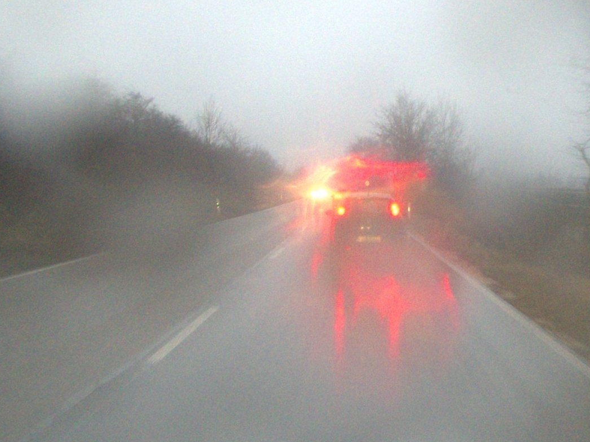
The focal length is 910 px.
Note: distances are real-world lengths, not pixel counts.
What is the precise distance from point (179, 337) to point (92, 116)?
3040 centimetres

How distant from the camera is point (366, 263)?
18446 mm

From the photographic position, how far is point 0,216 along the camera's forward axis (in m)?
25.7

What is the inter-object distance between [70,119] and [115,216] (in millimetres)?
3898

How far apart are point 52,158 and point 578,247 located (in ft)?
55.3

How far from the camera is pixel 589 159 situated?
27890 mm

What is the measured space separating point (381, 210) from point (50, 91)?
60.1ft

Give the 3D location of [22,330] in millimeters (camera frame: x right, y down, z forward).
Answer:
(-2900, 1115, 10090)

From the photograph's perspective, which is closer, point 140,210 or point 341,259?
point 341,259

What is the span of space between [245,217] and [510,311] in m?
34.4

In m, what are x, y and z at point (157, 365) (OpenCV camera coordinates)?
(-1.23, 1.23, 8.36)

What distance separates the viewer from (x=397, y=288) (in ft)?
60.4

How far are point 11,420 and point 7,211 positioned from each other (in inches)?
725

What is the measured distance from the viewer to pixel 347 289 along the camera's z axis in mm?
18474

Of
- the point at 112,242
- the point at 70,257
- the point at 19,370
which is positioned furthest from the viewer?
the point at 112,242

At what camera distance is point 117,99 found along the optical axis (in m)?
41.7

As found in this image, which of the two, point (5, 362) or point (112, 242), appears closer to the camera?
point (5, 362)

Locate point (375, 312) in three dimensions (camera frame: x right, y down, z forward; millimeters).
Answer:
(1639, 1786, 18517)

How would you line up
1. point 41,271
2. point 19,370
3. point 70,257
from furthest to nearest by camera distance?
point 70,257, point 41,271, point 19,370

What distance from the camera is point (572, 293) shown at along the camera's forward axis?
41.9 feet

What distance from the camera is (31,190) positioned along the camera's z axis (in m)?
28.6

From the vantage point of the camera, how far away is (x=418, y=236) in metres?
18.5
